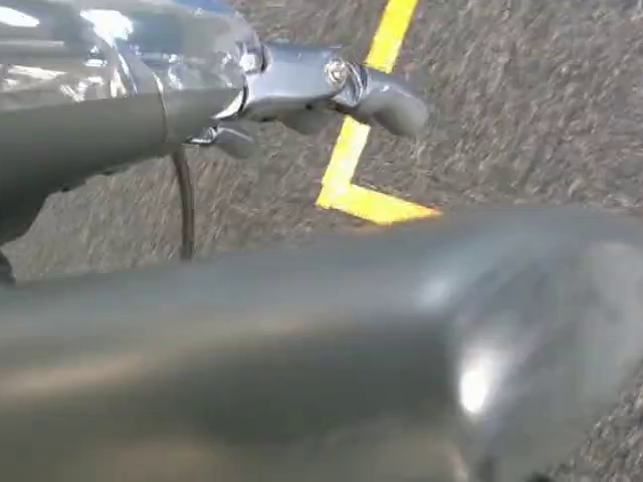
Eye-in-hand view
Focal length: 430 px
The distance from the camera to pixel (523, 112) comes out to 0.418 metres.
The distance from the camera to pixel (214, 174) comes out to 0.492 metres.
The distance from the camera to pixel (302, 199) comes out to 0.464 metres.
The distance from the camera to pixel (144, 231) comes out to 0.508 metres.
The distance from the camera to pixel (613, 43) comes out to 0.404 metres.
The distance from the camera to pixel (592, 57) comes out to 0.407 metres.
Seen from the camera, pixel (620, 197) lies at a depth of 0.391 metres.
Pixel (613, 43) and pixel (523, 112) sit about 0.092 metres from each other.
